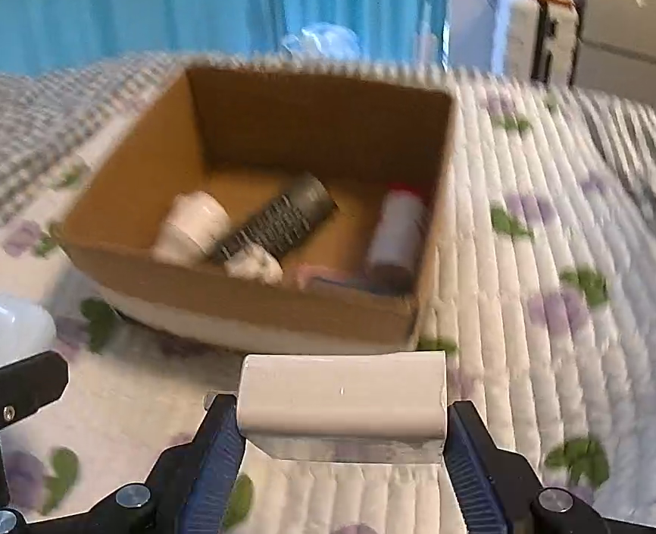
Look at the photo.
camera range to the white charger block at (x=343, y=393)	4.2in.
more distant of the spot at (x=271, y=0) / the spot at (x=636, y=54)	The spot at (x=271, y=0).
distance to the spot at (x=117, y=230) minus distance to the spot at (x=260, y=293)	2.9in.
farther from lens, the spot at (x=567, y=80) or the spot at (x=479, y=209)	The spot at (x=567, y=80).
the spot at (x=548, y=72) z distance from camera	58.6in.
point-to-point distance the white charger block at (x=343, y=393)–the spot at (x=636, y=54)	73.7in.
